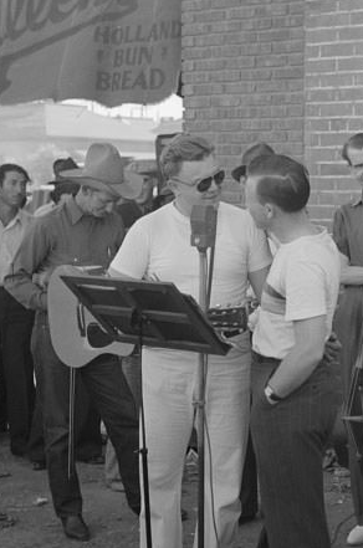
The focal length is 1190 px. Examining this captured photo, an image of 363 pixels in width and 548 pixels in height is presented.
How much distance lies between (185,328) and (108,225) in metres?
2.96

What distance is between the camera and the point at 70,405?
6540 millimetres

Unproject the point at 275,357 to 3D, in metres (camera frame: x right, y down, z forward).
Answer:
(0.37, 0.33, 4.72)

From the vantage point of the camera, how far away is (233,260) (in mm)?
4951

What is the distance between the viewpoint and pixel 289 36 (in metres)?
8.38

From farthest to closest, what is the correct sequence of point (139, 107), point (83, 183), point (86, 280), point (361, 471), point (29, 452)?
point (139, 107), point (29, 452), point (83, 183), point (361, 471), point (86, 280)

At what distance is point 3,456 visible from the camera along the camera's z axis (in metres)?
8.77

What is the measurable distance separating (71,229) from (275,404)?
9.21 feet

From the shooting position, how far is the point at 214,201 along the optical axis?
5.09m

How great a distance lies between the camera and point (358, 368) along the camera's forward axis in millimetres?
5486

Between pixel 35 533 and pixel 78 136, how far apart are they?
1424 inches

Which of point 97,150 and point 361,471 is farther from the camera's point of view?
point 97,150

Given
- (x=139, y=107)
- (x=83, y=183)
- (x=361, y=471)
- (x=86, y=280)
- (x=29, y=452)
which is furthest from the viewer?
(x=139, y=107)

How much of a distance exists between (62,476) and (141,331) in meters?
2.55

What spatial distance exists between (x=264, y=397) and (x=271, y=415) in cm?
8

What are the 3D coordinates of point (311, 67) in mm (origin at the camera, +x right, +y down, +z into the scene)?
(890, -1413, 8153)

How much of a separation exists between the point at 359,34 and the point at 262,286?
135 inches

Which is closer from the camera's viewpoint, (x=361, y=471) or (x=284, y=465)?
(x=284, y=465)

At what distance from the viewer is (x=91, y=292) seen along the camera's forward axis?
4.52 m

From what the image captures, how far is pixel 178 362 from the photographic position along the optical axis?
491cm

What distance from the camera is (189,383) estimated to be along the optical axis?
16.1 ft

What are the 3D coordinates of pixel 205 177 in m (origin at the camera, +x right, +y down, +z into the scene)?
(0.10, -0.40, 4.92)
